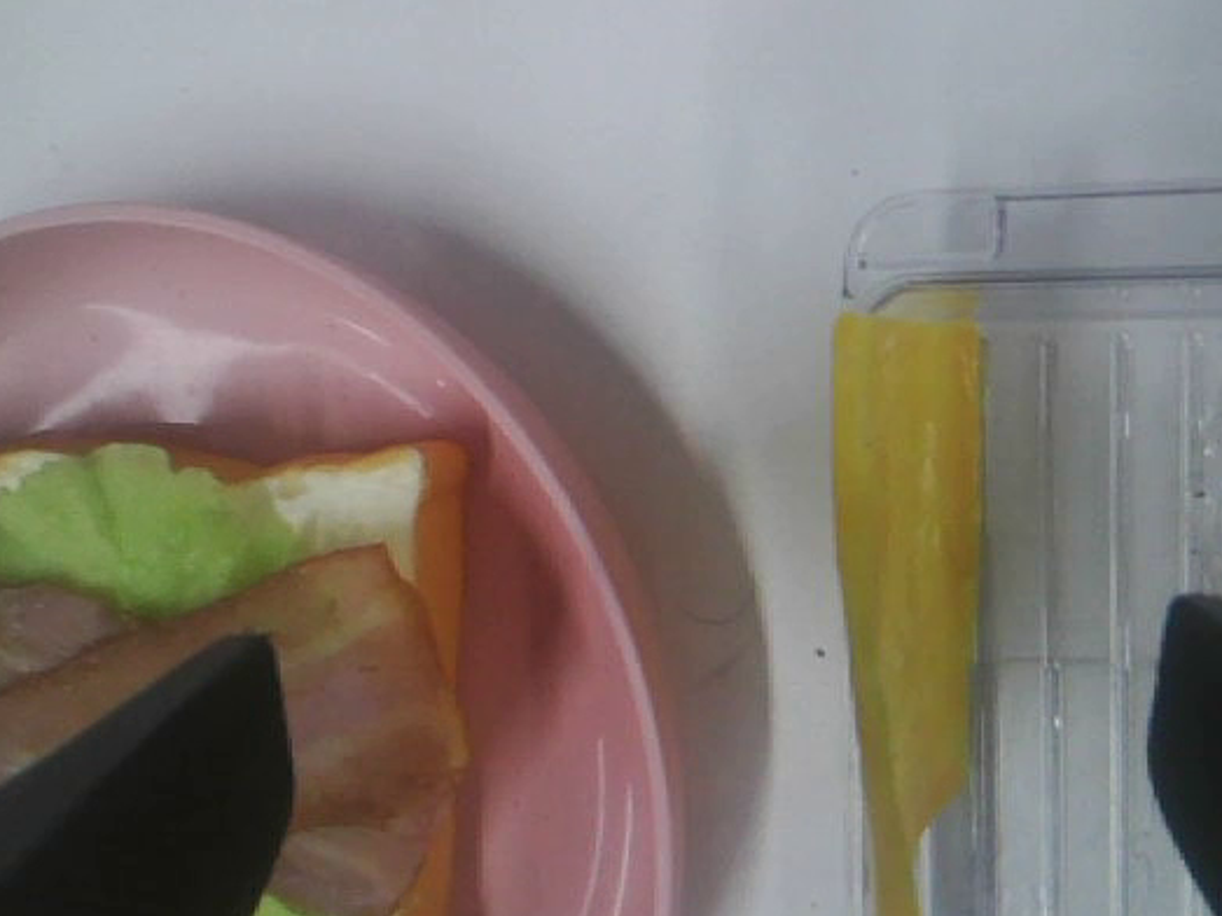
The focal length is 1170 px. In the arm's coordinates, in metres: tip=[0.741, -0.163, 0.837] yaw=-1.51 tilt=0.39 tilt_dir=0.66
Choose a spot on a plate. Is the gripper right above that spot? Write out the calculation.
Plate: at (99, 316)
Spot straight below the gripper: (800, 551)
Error right in the image ≈ -0.132 m
Error up in the image ≈ 0.041 m
Image right, in the arm's axes = (cos(yaw), sin(yaw)) = (cos(-1.51), sin(-1.51)) = (0.061, -0.998)
Image up, in the arm's axes = (-sin(yaw), cos(yaw)) = (0.998, 0.061)
Move = error right · image right + error up · image up = -0.132 · (0.061, -0.998) + 0.041 · (0.998, 0.061) = (0.033, 0.134) m
Target = tip + move = (0.741, -0.163) + (0.033, 0.134) = (0.774, -0.029) m
Length of the move = √(0.033² + 0.134²) = 0.138 m
Lined up (within 0.02 m)? 0.138 ≥ 0.02, so no
